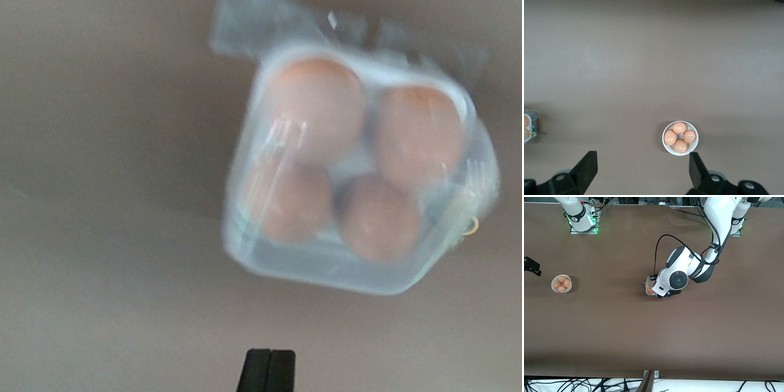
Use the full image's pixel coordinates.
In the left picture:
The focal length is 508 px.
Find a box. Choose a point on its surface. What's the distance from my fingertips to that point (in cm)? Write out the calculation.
Where the fingertips would meet: pixel (269, 380), depth ≈ 16.4 cm
Box: pixel (355, 178), depth ≈ 23.6 cm
Forward = object depth − fingertip depth = 23.6 − 16.4 = 7.2 cm
Right of the fingertips ≈ 3.5 cm
Down from the fingertips ≈ -6.7 cm
Straight-line distance = √(forward² + right² + down²) = √(7.2² + 3.5² + (-6.7)²) = 10.4 cm
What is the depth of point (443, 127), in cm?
22.0
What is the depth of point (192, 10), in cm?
21.9
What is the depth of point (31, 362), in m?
0.340
